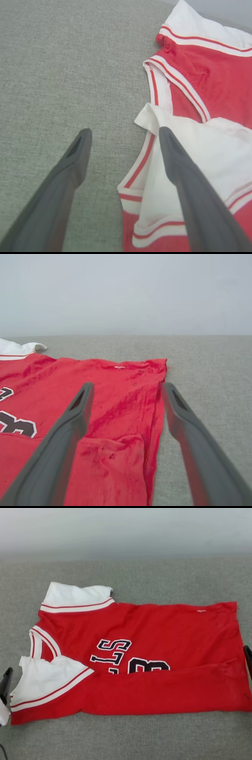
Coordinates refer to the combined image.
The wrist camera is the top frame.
Looking at this photo, what's the depth of the surface at x=12, y=39?
Around 191 millimeters.
Which one is closer to the lens, the surface at x=224, y=115 or the sleeve @ x=225, y=150, in this image?
Should be the sleeve @ x=225, y=150.
Tell me the distance between the camera and the surface at x=136, y=46.
It's about 218 millimeters away.
Tell me the distance between the camera and the surface at x=3, y=99.
The depth is 157 millimeters.
Estimate the distance from the camera to the surface at x=107, y=177.
Roughly 144 millimeters.
The surface at x=120, y=162 is how far from the camera?
Depth: 150 millimeters.
